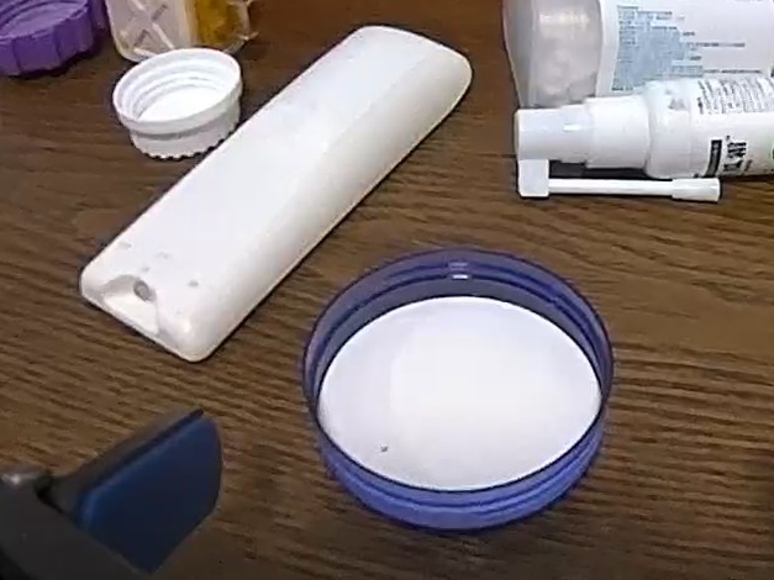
right or left: where does the blue-rimmed lid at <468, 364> have to go to get to the purple cap at <49, 19>? -> Left.
which way does the blue-rimmed lid move in the image to get to the purple cap at <49, 19>, up or down? -> Up.
Does sliding the purple cap at <49, 19> across to the blue-rimmed lid bring it closer to the camera or take it farther from the camera? -> Closer.
Is the blue-rimmed lid wider than what fits between fingers that open to 3 cm? -> Yes.
